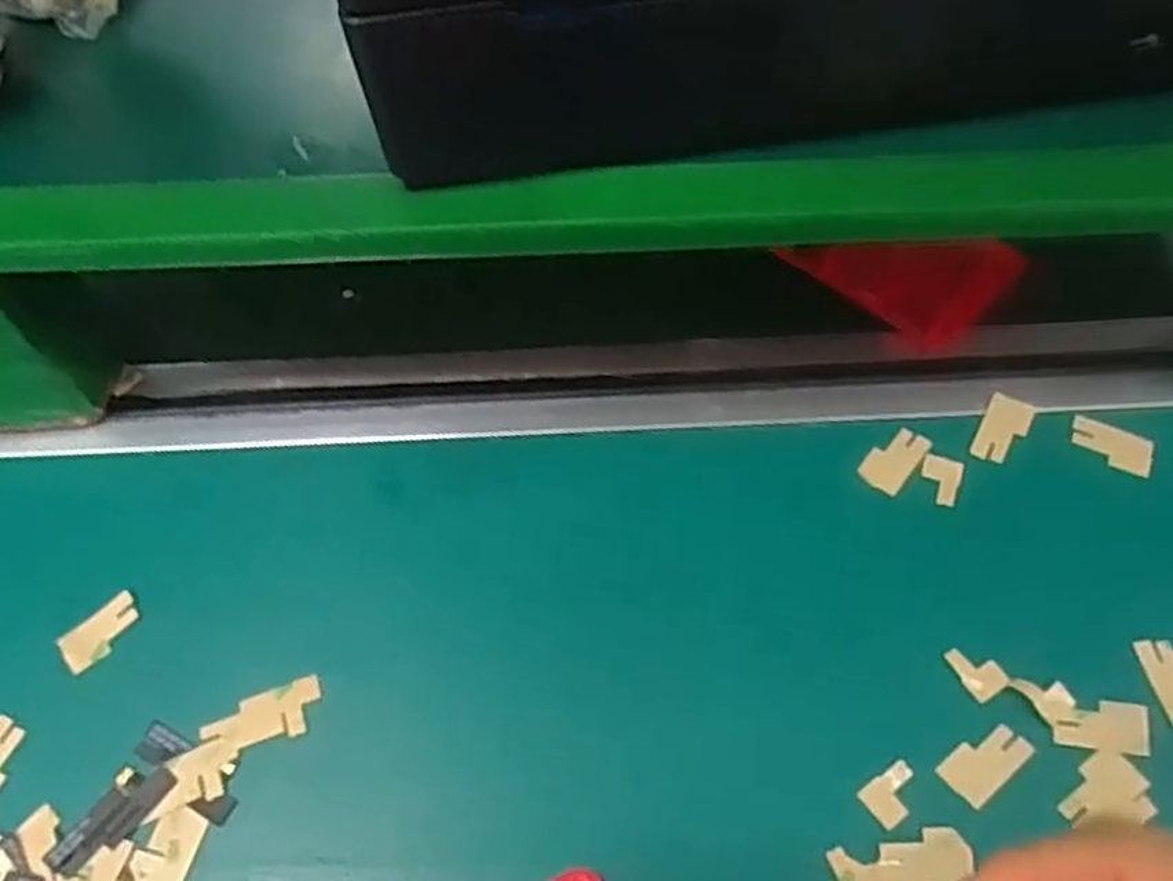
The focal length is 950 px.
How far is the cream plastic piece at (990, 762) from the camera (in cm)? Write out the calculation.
Opposite edges: (953, 792), (1013, 732)
Actual span: about 2.6 cm
Span in the image = sqrt((1013 - 953)^2 + (792 - 732)^2) = 85 px
Depth = focal length * actual span / span in the image = 950 * 2.6 / 85 = 29.1 cm
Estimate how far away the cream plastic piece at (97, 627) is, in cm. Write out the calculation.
Opposite edges: (63, 661), (136, 606)
Actual span: about 3.1 cm
Span in the image = sqrt((136 - 63)^2 + (661 - 606)^2) = 91 px
Depth = focal length * actual span / span in the image = 950 * 3.1 / 91 = 32.4 cm
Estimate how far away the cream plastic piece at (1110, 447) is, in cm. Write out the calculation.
Opposite edges: (1072, 432), (1153, 461)
Actual span: about 3.1 cm
Span in the image = sqrt((1153 - 1072)^2 + (461 - 432)^2) = 86 px
Depth = focal length * actual span / span in the image = 950 * 3.1 / 86 = 34.2 cm
